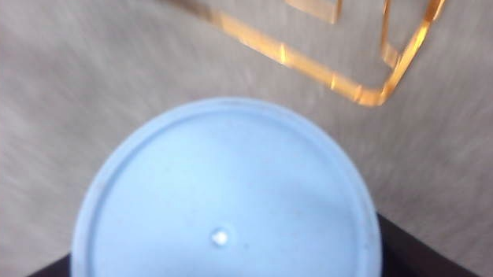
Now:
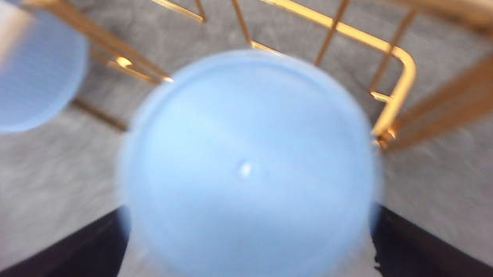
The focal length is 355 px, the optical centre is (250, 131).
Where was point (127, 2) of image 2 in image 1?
out of view
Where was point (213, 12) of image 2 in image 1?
out of view
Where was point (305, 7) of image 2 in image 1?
out of view
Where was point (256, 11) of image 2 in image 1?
out of view
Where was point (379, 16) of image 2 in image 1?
out of view
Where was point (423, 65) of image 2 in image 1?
out of view
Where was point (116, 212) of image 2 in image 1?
on the gripper
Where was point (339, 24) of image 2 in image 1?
out of view
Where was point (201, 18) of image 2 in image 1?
out of view
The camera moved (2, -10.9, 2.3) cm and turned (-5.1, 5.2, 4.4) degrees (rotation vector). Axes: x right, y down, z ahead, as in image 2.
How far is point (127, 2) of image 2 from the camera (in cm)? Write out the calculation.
Same point in image 1: out of view, so can't triangulate
Depth ≈ 26.2 cm
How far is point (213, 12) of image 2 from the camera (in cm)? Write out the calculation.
Same point in image 1: out of view, so can't triangulate
Depth ≈ 25.2 cm
